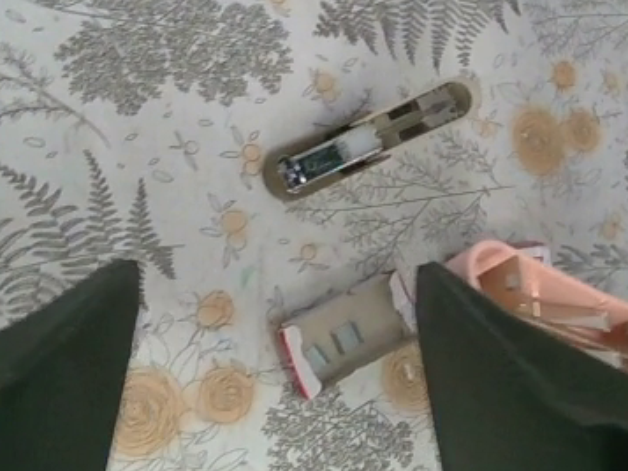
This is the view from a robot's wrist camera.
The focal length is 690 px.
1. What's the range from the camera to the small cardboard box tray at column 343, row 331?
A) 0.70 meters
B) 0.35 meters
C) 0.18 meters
B
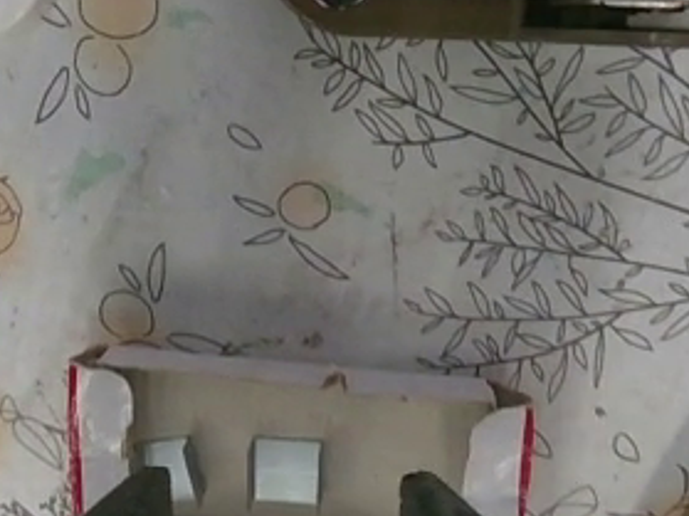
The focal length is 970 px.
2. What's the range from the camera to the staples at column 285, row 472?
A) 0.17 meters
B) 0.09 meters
A
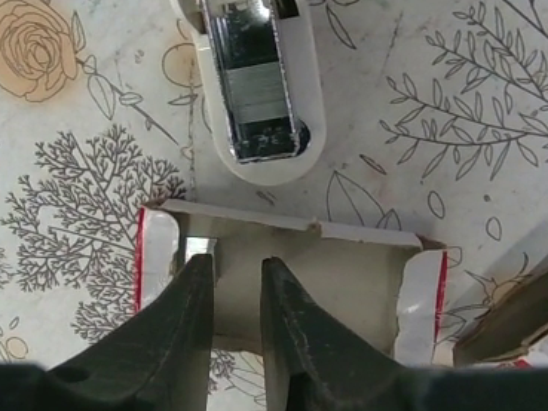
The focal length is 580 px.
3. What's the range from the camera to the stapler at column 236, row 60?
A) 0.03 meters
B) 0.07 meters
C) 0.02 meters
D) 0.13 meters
D
